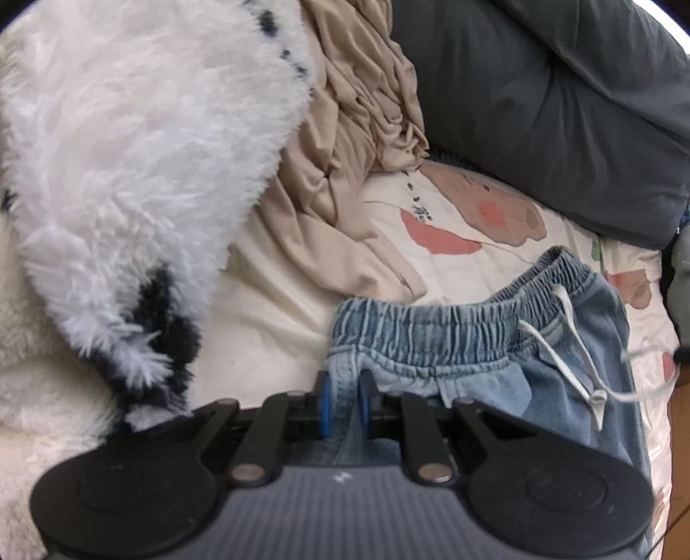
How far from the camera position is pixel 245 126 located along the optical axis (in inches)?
3.81

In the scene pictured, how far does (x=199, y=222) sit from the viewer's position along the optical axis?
85 millimetres

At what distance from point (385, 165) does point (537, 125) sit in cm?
21.1

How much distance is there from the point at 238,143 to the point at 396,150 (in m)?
0.192

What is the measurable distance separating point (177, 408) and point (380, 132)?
0.228 meters

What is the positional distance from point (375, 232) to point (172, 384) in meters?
0.179

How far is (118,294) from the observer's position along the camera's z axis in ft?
0.207

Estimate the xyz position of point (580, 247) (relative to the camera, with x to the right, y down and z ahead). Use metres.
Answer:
(0.358, -0.080, 0.374)

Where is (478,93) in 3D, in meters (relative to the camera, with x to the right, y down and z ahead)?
(0.141, -0.213, 0.255)

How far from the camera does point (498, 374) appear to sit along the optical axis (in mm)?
181

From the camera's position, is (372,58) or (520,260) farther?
(520,260)

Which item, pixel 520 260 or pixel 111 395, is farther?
pixel 520 260

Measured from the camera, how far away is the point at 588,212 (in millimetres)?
359

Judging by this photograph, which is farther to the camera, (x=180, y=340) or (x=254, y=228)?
(x=254, y=228)

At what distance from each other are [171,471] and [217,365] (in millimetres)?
110

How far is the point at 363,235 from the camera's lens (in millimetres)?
219

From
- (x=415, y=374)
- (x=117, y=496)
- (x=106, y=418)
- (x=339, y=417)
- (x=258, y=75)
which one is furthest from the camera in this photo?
(x=415, y=374)

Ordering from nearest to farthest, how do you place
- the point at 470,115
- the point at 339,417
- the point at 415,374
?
the point at 339,417
the point at 415,374
the point at 470,115

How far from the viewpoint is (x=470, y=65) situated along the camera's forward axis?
232 millimetres

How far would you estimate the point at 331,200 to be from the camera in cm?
20.0

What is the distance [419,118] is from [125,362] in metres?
0.309

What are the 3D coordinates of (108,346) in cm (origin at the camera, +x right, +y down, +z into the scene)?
(-5.5, 1.1, 6.1)

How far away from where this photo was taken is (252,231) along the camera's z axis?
183 millimetres
